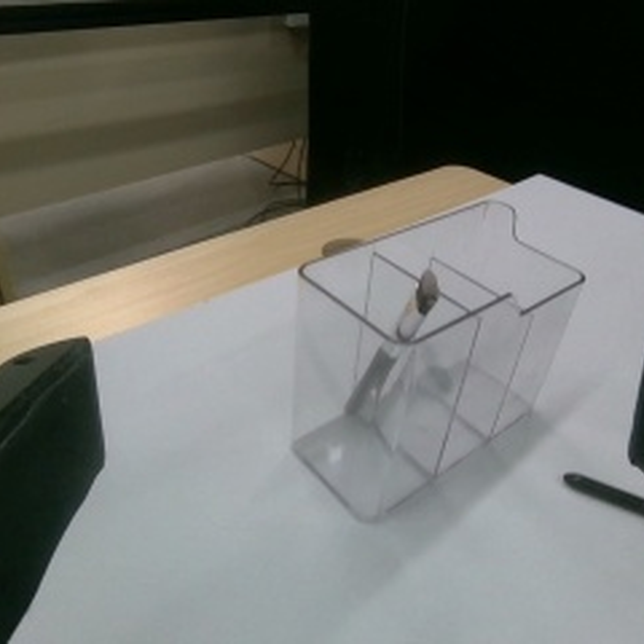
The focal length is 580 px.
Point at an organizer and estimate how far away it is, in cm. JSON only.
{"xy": [414, 393], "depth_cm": 21.3}
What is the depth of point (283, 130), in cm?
175.1
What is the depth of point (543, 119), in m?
1.11
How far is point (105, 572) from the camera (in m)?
0.23
